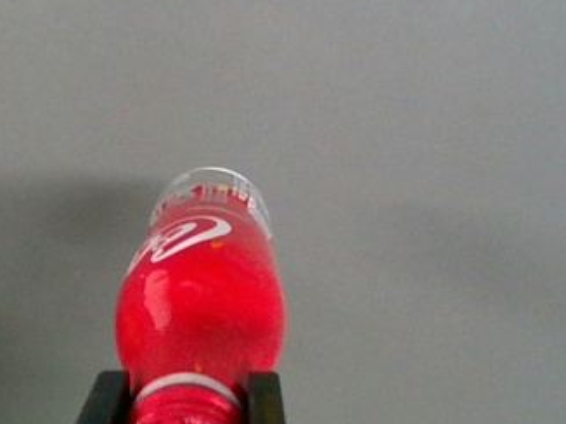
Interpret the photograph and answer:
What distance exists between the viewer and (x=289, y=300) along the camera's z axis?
1.775 ft

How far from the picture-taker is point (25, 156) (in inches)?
19.21

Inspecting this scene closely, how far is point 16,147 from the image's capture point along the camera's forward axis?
1.591 feet

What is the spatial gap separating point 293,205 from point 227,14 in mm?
150

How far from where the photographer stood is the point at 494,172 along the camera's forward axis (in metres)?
0.516

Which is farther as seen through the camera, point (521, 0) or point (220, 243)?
point (521, 0)

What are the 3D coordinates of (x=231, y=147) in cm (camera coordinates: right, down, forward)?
(-3.9, -4.8, 49.6)

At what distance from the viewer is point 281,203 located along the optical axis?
20.20 inches

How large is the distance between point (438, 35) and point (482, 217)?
0.144m

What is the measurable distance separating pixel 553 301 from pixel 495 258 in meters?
0.062

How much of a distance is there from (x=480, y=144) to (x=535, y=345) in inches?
7.08

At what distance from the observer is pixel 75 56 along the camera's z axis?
1.528 ft

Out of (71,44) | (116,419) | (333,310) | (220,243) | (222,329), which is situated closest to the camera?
(116,419)

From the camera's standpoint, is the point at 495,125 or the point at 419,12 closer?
the point at 419,12

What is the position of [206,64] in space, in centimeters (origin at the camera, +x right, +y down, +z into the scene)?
(-5.5, -10.6, 47.4)

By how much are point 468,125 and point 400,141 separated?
50 millimetres

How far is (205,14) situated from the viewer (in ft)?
1.519

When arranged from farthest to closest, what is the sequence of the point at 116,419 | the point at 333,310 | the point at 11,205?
the point at 333,310 → the point at 11,205 → the point at 116,419

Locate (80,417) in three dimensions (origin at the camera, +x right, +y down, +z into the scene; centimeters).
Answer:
(-3.9, 4.0, 12.7)

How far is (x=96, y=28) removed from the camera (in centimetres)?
46.0

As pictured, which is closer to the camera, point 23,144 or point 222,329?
point 222,329

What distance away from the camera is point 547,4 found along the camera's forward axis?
47.7 centimetres

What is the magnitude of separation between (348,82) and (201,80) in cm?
10.6
